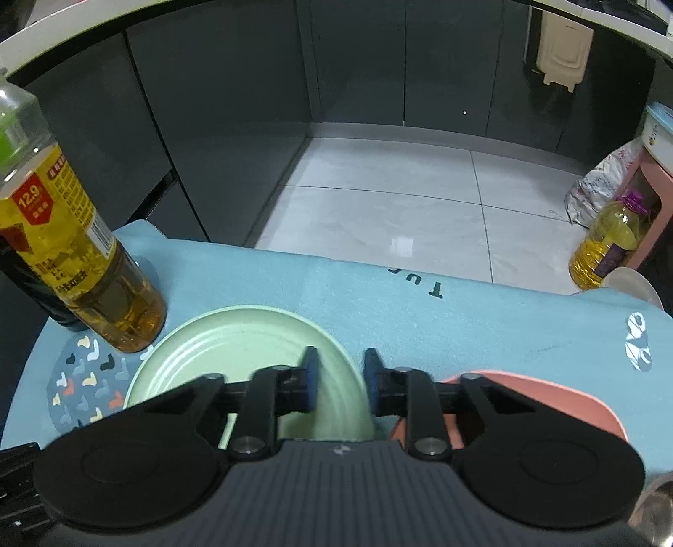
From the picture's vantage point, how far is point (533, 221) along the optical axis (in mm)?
957

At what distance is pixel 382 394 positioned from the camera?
9.4 cm

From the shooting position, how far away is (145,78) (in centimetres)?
37.0

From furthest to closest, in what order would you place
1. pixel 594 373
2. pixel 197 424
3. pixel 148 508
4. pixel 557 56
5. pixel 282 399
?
pixel 557 56 → pixel 594 373 → pixel 282 399 → pixel 197 424 → pixel 148 508

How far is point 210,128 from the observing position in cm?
60.0

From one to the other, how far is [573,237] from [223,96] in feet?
3.927

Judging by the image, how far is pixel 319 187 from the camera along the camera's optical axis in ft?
3.656

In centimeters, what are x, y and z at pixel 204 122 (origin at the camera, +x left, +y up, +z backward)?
(29.4, 34.1, -57.3)

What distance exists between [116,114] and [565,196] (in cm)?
144.4

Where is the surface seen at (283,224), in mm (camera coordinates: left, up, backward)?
(184, 181, -1010)

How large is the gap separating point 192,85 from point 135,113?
17.0 cm

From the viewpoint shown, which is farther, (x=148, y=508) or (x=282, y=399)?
(x=282, y=399)

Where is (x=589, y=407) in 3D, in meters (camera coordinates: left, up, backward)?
(-0.129, -0.066, -0.113)

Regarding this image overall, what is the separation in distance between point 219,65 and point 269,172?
1.422 ft

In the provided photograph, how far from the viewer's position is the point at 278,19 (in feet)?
2.405

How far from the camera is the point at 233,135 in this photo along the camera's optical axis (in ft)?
2.292

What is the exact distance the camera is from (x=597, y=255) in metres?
0.679

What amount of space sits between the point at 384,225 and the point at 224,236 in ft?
1.612

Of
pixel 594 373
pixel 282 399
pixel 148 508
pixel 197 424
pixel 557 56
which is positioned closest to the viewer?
pixel 148 508

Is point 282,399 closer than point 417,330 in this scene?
Yes

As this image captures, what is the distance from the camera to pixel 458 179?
43.21 inches

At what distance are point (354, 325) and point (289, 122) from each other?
3.440 feet

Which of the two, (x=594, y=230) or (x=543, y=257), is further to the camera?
(x=543, y=257)
